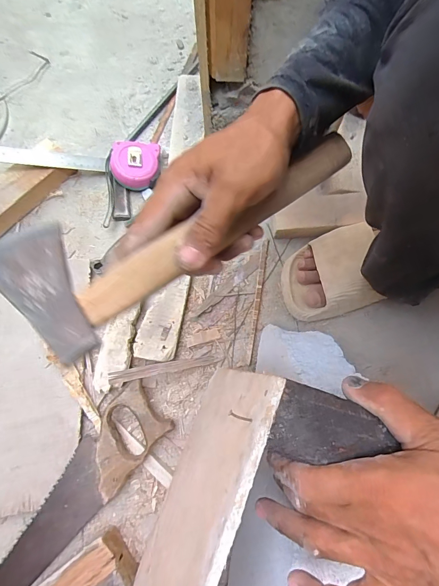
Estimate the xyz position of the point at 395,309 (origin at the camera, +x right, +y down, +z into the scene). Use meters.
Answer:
(0.274, 0.025, 0.515)

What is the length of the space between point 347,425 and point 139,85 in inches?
27.36

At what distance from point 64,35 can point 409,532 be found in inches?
37.31

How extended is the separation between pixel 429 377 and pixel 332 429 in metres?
0.36

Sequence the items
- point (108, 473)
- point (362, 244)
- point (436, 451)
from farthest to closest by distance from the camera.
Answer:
point (362, 244) > point (108, 473) > point (436, 451)

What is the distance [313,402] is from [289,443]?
0.100ft

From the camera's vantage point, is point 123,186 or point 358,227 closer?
point 358,227

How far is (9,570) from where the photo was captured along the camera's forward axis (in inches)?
16.29

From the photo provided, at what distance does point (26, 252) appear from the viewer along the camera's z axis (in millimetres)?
221

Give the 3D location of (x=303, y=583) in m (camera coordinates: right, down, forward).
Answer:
(0.053, 0.184, 0.209)

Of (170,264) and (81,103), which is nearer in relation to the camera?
(170,264)

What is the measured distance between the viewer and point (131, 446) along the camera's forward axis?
46.4 centimetres

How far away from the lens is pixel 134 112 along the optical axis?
0.63 meters

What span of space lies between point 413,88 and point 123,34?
74.2cm

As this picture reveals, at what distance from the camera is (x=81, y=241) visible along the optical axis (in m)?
0.55

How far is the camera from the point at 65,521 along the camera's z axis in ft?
1.40

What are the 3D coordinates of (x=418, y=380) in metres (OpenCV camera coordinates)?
(0.293, 0.129, 0.486)

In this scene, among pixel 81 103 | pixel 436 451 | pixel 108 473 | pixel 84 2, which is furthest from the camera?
pixel 84 2

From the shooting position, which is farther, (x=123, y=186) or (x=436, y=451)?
(x=123, y=186)

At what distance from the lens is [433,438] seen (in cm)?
19.7

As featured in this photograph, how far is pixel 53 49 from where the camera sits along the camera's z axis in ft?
2.23

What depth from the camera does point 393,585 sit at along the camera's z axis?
188 mm

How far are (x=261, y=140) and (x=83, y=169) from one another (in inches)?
17.61
